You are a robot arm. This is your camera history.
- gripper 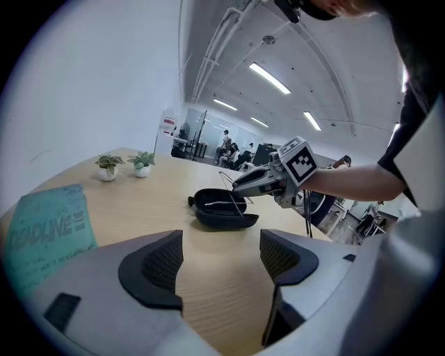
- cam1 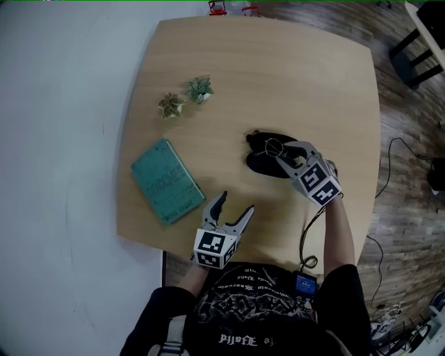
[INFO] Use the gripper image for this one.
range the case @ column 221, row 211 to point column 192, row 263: 0.16 meters
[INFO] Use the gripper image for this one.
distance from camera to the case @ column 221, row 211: 0.28 meters
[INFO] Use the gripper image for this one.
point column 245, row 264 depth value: 0.16 meters
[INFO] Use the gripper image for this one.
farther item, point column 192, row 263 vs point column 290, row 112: point column 290, row 112
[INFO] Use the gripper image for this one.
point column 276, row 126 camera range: 4.57 meters
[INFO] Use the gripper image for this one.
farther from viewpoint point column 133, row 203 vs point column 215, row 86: point column 215, row 86
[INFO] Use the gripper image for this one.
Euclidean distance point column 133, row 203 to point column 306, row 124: 5.81 meters
